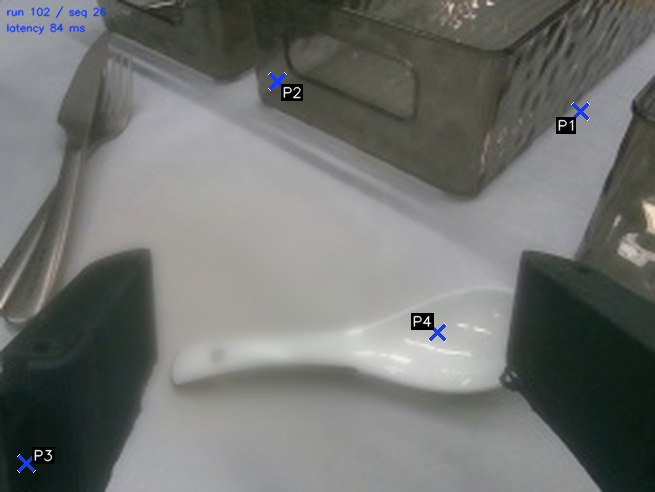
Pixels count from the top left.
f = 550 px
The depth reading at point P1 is 32 cm.
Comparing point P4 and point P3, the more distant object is point P4.
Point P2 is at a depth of 31 cm.
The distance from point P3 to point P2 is 28 cm.
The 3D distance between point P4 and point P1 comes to 18 cm.
